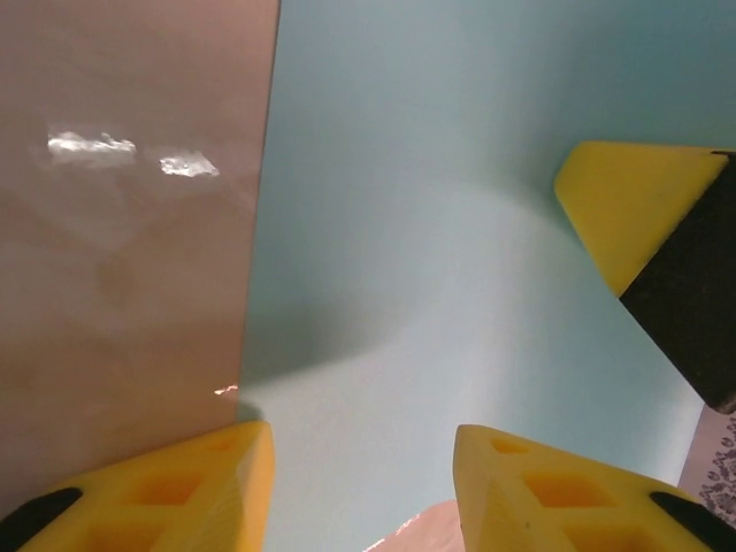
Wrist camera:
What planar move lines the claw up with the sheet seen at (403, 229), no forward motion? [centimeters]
0.9 right; 3.6 up

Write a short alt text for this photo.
Two yellow gripper fingers reach over a pale blue surface, with a shiny brownish-pink surface on the left and a yellow and black object on the right.

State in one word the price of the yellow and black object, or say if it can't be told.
Unknown

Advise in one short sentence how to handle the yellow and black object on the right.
Grip it gently but firmly by its sides and lift it slowly so it doesn't slip.

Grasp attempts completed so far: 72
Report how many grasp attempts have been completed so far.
72 grasp attempts

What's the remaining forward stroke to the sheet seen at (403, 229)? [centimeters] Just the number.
3.0

